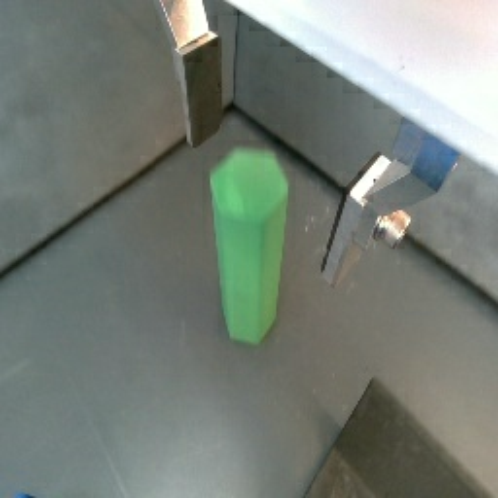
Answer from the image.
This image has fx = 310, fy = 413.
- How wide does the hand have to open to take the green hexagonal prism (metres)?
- 0.037 m
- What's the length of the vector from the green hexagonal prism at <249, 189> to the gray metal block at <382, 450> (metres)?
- 0.129 m
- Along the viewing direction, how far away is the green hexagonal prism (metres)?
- 0.152 m
